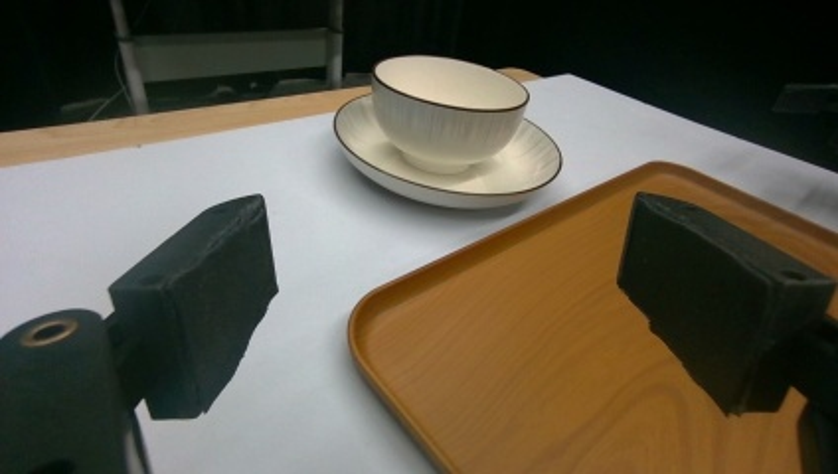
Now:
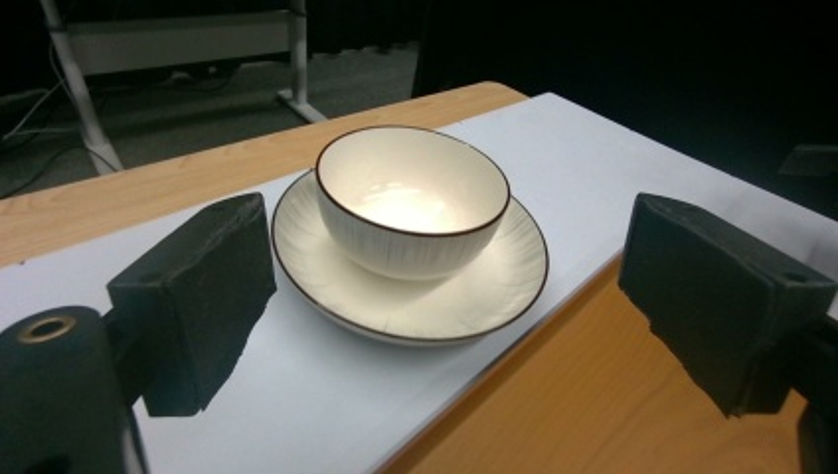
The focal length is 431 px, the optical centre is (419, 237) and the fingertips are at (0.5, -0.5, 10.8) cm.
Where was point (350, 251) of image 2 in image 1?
[398, 140]
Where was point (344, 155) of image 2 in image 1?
[394, 71]
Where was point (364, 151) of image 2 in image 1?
[409, 71]
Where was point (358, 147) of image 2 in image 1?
[407, 66]
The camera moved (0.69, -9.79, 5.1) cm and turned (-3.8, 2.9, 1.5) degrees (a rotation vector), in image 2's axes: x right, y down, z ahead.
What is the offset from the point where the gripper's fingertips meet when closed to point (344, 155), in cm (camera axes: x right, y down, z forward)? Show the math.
Same point in image 1: (394, 71)
Lens distortion: small
Without the rotation = (394, 71) rotated by (3.8, -2.9, -1.5) degrees = (366, 37)
Parallax in y = 37 - 155 = -118 px
Pixels from centre = 37 - 237 = -200 px
Depth = (focal length × move down - pixels from centre × move ahead) / parallax = (431 × (-9.79) - (-200) × 5.1) / (-118) = (-4219.49 - (-1020)) / (-118) = -3199.49 / (-118) = 27.1 cm
Right of the camera = (x - centre x) × depth / focal length = (344 - 419) × 27.1 / 431 = -4.7 cm
Down from the camera = (y - centre y) × depth / focal length = (155 - 237) × 27.1 / 431 = -5.2 cm
Offset = (right, down, depth) - fingertips = (-4.7, -5.2, 27.1) - (0.5, -0.5, 10.8) = (-5.2, -4.7, 16.3) cm
Between the fingers? no
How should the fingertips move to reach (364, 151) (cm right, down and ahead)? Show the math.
Same point in image 1: (409, 71)
Lens distortion: small
Without the rotation = (409, 71) rotated by (3.8, -2.9, -1.5) degrees = (382, 37)
Parallax in y = 37 - 151 = -114 px
Pixels from centre = 37 - 237 = -200 px
Depth = (focal length × move down - pixels from centre × move ahead) / parallax = (431 × (-9.79) - (-200) × 5.1) / (-114) = (-4219.49 - (-1020)) / (-114) = -3199.49 / (-114) = 28.1 cm
Right of the camera = (x - centre x) × depth / focal length = (364 - 419) × 28.1 / 431 = -3.6 cm
Down from the camera = (y - centre y) × depth / focal length = (151 - 237) × 28.1 / 431 = -5.6 cm
Offset = (right, down, depth) - fingertips = (-3.6, -5.6, 28.1) - (0.5, -0.5, 10.8) = (-4.1, -5.1, 17.3) cm
Between the fingers? no
